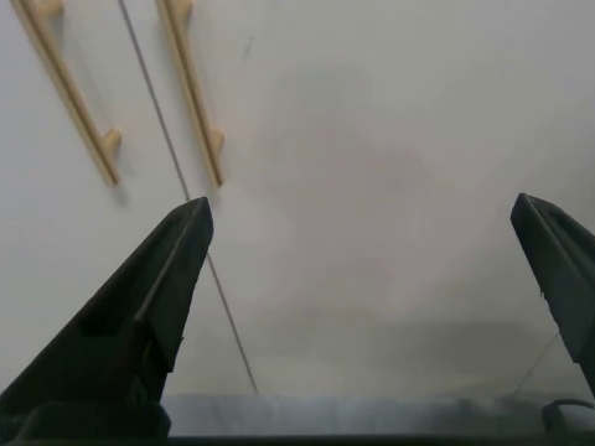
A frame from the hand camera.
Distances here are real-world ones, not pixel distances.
Euclidean distance the spot at [8, 60] to the spot at [322, 297]	34.4 cm.
direct distance the pale cupboard doors @ [435, 149]–the spot at [317, 138]	9.3 cm.
measured depth of the pale cupboard doors @ [435, 149]	31.0 cm.
the spot at [8, 60] depth (from camera)	29.0 cm.
camera-to-spot at [524, 29] distance	24.3 cm.
the spot at [74, 143] compared to the spot at [289, 78], nearer	The spot at [289, 78].
